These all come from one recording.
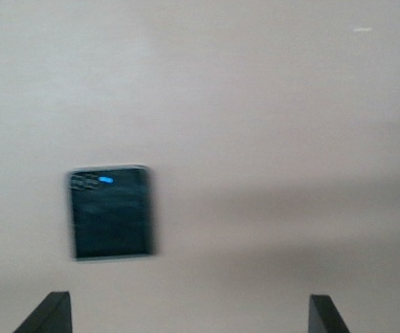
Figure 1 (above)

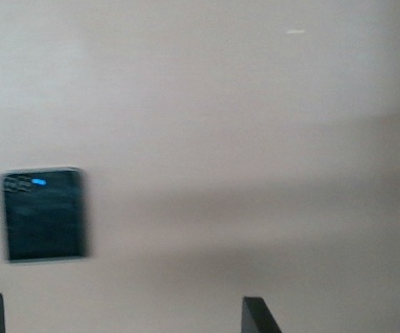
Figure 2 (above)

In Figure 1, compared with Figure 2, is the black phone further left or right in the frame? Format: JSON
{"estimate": "right"}
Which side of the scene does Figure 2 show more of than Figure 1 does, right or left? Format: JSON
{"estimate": "right"}
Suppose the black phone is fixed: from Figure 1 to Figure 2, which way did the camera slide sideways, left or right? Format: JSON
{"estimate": "right"}
